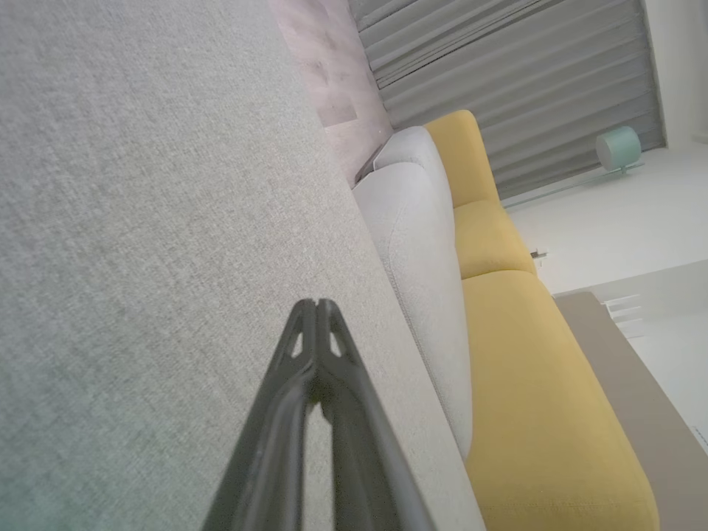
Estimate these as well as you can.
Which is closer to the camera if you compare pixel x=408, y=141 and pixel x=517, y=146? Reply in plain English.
Pixel x=408, y=141, I think.

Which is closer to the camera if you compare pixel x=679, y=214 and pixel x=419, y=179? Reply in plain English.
Pixel x=419, y=179, I think.

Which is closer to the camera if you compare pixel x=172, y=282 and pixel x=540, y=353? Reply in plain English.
Pixel x=172, y=282, I think.

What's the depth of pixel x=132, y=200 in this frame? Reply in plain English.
Pixel x=132, y=200 sits about 0.13 meters away.

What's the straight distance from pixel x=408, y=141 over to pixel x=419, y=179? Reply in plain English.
That's roughly 0.80 meters.

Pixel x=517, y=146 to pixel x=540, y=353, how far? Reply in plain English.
Looks like 2.80 meters.

